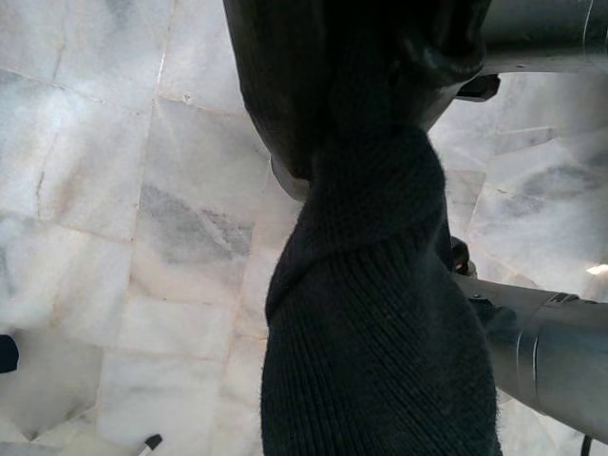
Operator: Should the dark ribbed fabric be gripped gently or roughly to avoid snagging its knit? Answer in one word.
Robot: Gently
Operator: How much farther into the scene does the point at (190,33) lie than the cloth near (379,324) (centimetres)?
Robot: Approx. 61.8 centimetres
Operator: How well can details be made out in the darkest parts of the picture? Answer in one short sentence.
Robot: The darkest parts near the top are deep in shadow, so little detail can be made out there.
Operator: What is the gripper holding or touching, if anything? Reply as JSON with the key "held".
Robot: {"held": "dark ribbed knit fabric"}
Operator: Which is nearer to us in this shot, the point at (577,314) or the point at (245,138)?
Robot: The point at (577,314)
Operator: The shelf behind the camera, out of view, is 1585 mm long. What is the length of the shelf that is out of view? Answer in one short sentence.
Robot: The shelf is 1585 mm long.
